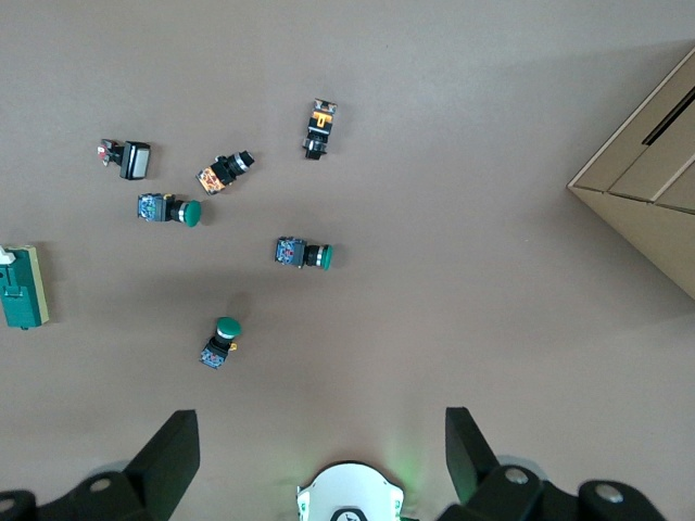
The estimated depth of the spot at pixel 338,47 from the camera is 21.5 in.
The camera is separated from the spot at pixel 294,243 by 23.5 in.
Seen from the camera, the spot at pixel 558,50 lies at a depth of 21.6 in.
